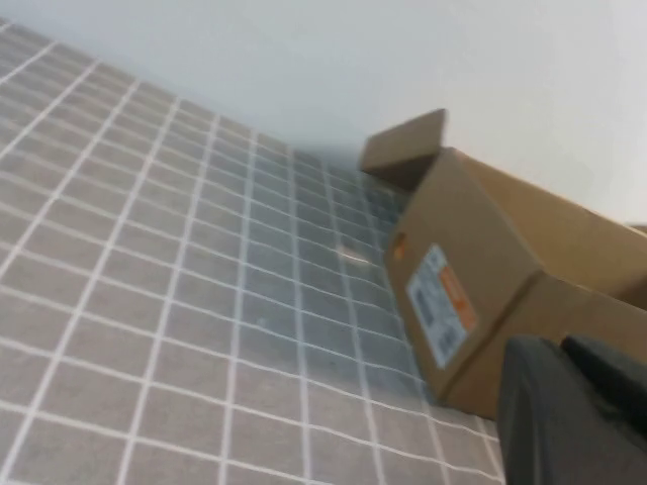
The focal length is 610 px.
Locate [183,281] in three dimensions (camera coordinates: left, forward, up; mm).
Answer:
(97, 434, -18)

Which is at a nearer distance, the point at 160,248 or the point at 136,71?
the point at 160,248

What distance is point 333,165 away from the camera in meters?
0.789

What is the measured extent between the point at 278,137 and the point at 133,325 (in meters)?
0.440

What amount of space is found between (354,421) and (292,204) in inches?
11.44

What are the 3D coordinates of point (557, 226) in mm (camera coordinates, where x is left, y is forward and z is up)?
(-236, 614, 30)

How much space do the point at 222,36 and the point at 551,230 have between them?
0.417 meters

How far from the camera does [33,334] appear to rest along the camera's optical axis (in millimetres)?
336

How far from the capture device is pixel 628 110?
77.8 cm

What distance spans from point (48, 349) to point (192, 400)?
82 millimetres

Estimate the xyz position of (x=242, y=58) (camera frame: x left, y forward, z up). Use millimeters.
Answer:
(91, 714, 230)

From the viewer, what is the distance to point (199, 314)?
0.411 meters

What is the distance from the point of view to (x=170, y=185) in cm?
54.2

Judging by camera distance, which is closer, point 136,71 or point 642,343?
point 642,343

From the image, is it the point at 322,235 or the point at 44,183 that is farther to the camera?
the point at 322,235

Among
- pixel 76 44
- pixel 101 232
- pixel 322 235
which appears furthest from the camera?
pixel 76 44

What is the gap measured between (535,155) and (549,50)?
0.132m

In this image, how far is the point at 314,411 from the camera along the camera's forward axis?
38.4 cm

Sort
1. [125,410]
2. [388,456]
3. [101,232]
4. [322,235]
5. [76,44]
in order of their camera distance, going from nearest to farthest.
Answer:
[125,410] < [388,456] < [101,232] < [322,235] < [76,44]

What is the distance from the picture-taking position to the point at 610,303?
0.404m

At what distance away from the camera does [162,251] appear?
45.3cm

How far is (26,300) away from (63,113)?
0.879 ft

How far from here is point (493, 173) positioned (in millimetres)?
581
